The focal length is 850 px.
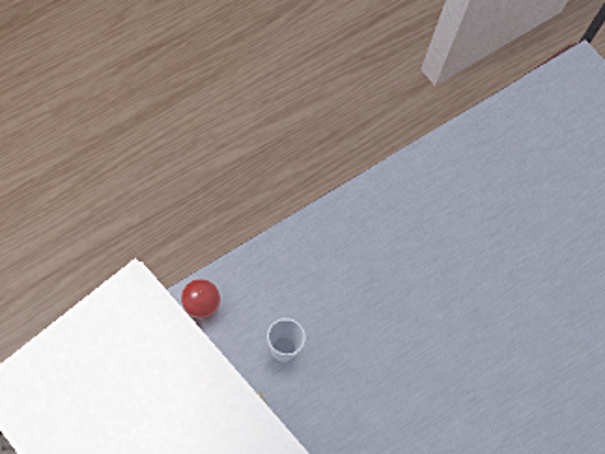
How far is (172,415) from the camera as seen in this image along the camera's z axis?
3.756 ft

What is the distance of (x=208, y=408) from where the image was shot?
3.782ft

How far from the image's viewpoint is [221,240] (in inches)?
107.78

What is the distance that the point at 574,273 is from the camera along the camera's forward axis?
5.917 feet

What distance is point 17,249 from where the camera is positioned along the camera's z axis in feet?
8.77

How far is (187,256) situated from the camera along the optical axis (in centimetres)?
270.7

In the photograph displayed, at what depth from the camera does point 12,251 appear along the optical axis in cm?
266.9

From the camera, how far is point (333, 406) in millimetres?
1660
